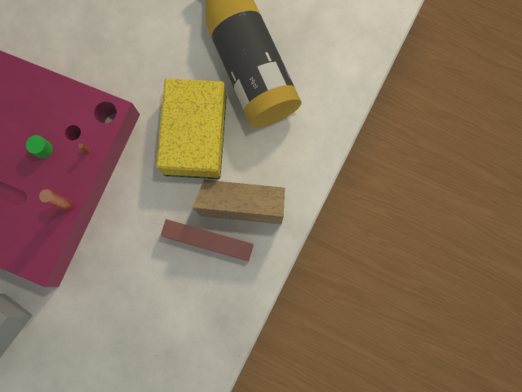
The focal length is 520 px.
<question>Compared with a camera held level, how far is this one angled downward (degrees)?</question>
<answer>80 degrees</answer>
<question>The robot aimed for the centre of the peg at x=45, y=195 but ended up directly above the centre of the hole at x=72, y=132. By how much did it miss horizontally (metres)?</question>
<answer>0.068 meters</answer>
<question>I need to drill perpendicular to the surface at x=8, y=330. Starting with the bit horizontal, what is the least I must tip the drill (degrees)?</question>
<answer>0 degrees</answer>
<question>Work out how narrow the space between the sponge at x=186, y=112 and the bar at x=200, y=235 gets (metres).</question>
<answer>0.044 meters</answer>
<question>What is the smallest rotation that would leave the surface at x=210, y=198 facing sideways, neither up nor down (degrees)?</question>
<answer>34 degrees</answer>
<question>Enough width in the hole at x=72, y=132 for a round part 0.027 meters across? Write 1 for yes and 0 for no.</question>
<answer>0</answer>
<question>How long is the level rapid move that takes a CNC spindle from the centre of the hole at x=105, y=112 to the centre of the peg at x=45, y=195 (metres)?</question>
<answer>0.092 meters</answer>
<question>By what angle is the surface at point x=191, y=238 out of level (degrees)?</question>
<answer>1 degree</answer>
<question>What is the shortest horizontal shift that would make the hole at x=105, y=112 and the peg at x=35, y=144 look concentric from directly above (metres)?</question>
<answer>0.065 meters</answer>
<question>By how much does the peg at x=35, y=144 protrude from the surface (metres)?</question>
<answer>0.018 meters</answer>
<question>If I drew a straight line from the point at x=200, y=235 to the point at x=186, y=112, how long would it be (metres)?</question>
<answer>0.115 meters</answer>
